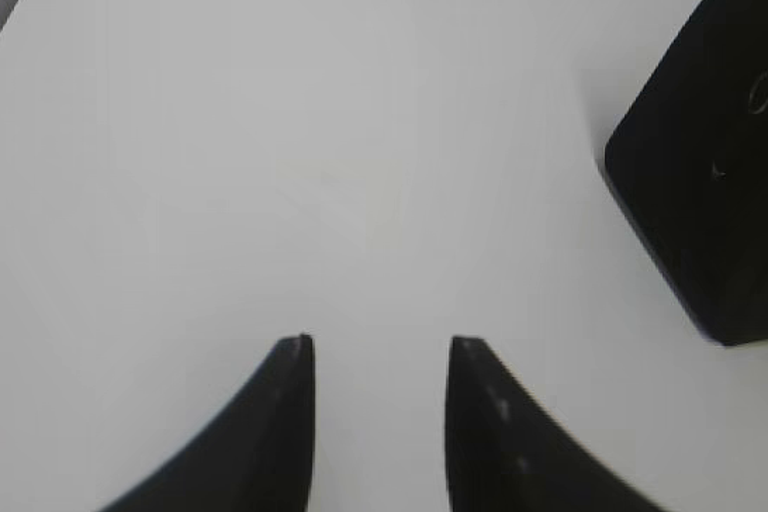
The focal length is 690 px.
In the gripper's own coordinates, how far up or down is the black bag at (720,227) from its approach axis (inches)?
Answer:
You'd move 2.5 in down.
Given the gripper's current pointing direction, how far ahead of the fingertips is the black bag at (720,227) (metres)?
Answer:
Approx. 0.236 m.
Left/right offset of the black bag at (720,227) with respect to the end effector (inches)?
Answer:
From here, 7.0 in right.
